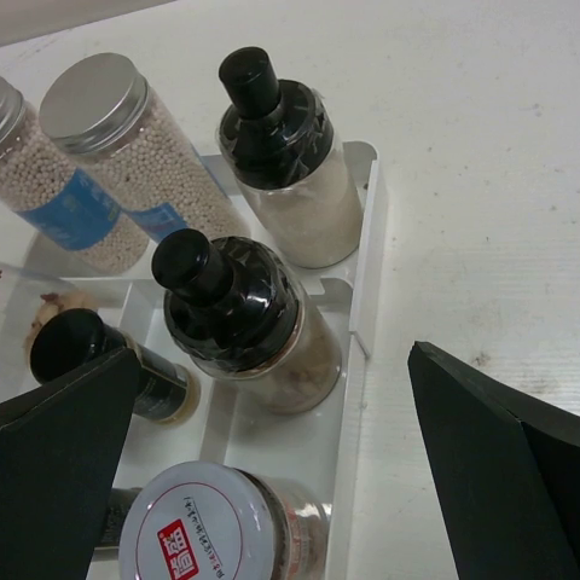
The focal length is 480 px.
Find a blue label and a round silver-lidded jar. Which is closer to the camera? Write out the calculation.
Blue label: at (81, 214), depth ≈ 32.3 cm
Round silver-lidded jar: at (102, 114), depth ≈ 22.4 cm
Depths: 22.4 < 32.3
Answer: round silver-lidded jar
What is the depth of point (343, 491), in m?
0.238
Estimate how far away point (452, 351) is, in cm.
27.4
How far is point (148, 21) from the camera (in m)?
0.550
